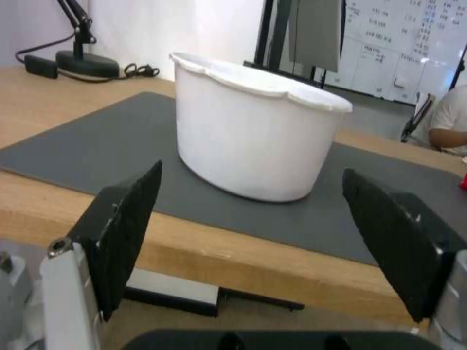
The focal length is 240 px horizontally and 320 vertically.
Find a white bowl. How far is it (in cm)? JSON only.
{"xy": [257, 129], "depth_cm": 22.5}
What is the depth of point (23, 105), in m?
0.35
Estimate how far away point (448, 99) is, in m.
1.81
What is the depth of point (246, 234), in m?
0.23
